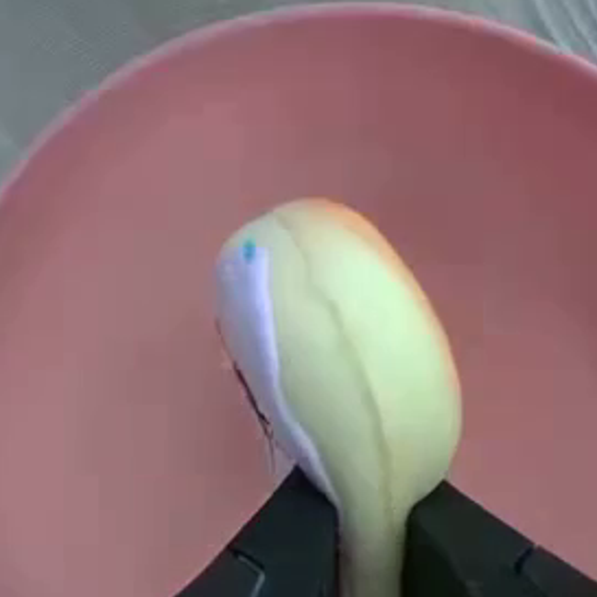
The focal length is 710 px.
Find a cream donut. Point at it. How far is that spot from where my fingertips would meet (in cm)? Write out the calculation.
Where the fingertips would meet: pixel (373, 496), depth ≈ 10.9 cm
Cream donut: pixel (342, 390), depth ≈ 8.7 cm
Forward = object depth − fingertip depth = 8.7 − 10.9 = -2.2 cm
Right of the fingertips ≈ -0.6 cm
Down from the fingertips ≈ -1.7 cm
Straight-line distance = √(forward² + right² + down²) = √((-2.2)² + (-0.6)² + (-1.7)²) = 2.8 cm
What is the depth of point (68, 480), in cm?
18.7
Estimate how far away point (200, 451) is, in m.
0.187
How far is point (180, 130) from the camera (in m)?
0.156
